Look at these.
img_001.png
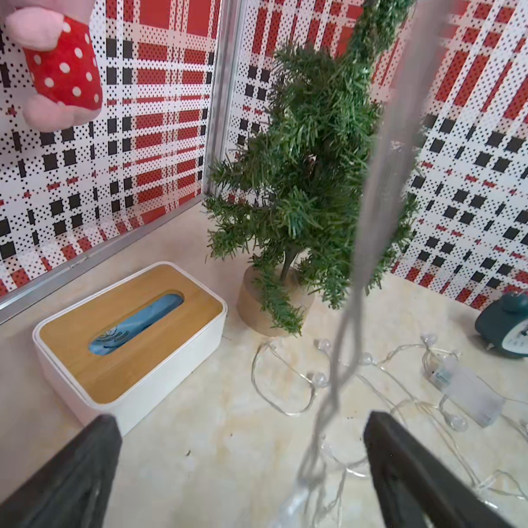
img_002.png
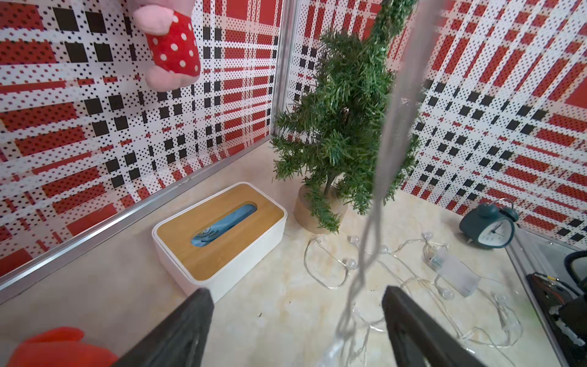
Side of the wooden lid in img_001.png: left.
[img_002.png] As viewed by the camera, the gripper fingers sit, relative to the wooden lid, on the right.
